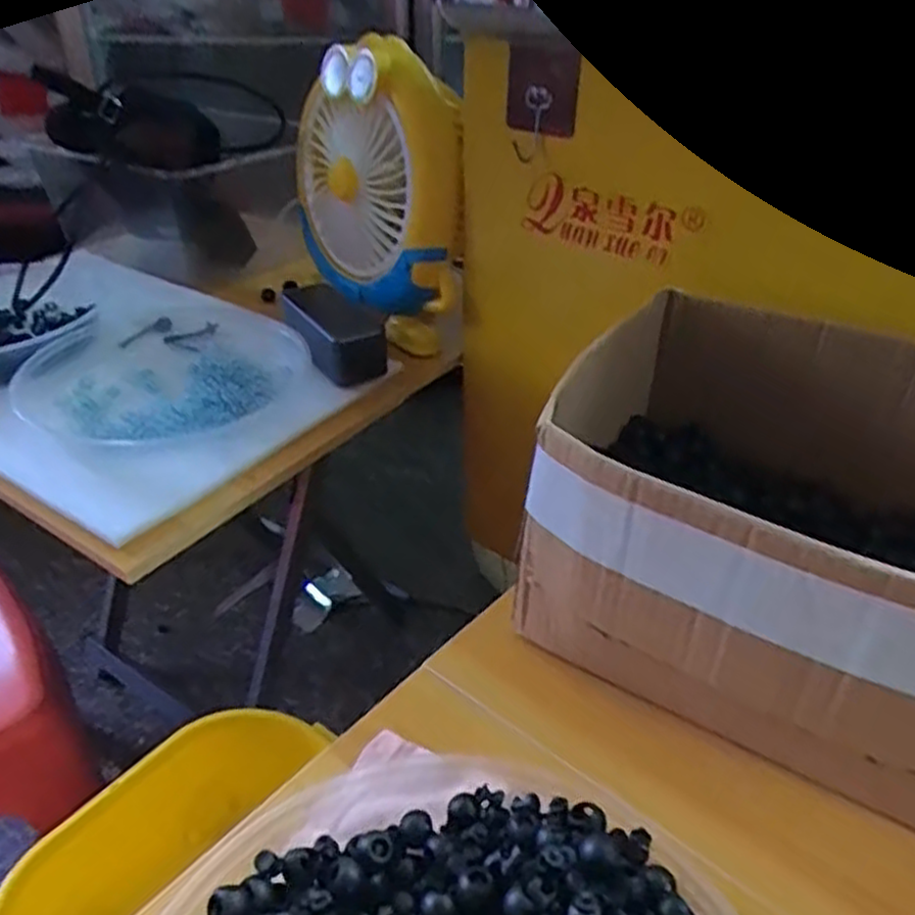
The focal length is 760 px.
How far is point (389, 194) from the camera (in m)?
0.722
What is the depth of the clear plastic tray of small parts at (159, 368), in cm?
70.9
